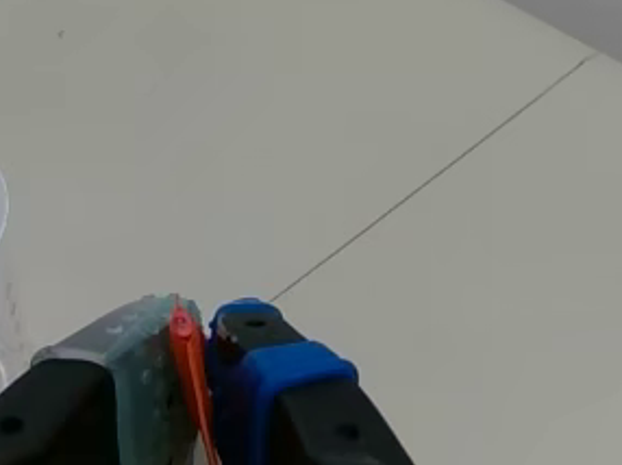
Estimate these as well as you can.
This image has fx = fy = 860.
Query: Please determine how far apart pixel x=18, y=207 and pixel x=185, y=168 are. (Unit: mm)
Result: 75 mm
Query: Tell me which of pixel x=18, y=207 and pixel x=475, y=64 sits nearer to the lens.
Result: pixel x=18, y=207
Query: Tell me the distance between the camera and pixel x=570, y=250. (Unit: mm)
Result: 373 mm
